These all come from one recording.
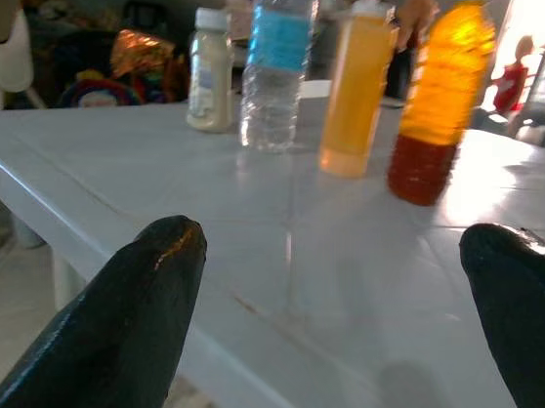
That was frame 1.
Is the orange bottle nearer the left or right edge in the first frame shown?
right

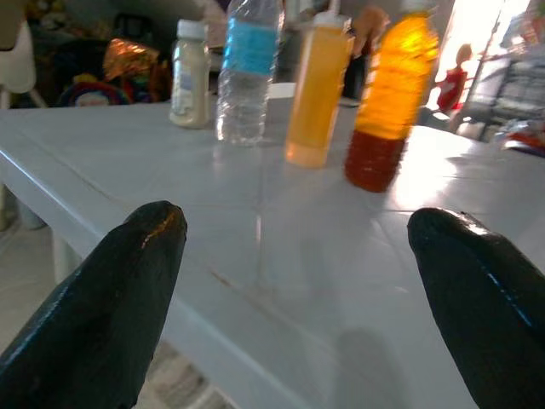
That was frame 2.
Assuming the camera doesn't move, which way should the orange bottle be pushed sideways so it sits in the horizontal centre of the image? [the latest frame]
left

